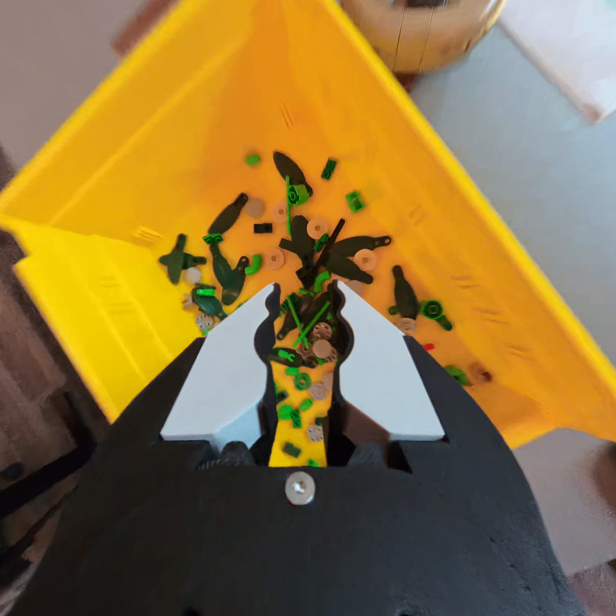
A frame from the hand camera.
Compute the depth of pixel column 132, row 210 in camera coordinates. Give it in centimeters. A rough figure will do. 20
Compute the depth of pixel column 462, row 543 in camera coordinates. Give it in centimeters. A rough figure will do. 4
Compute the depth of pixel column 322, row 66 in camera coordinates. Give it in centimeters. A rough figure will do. 14
